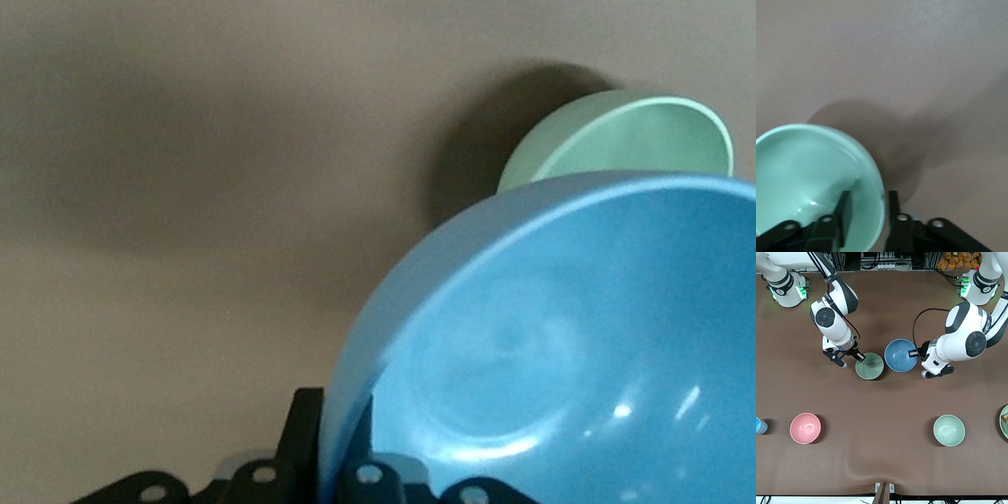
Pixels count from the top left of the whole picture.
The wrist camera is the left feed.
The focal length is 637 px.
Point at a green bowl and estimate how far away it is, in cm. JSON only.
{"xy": [620, 138], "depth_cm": 33.1}
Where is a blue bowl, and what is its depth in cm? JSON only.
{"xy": [612, 367], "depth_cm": 20.1}
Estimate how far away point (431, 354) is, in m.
0.188
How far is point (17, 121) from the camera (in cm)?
27.5
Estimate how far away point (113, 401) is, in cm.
38.1
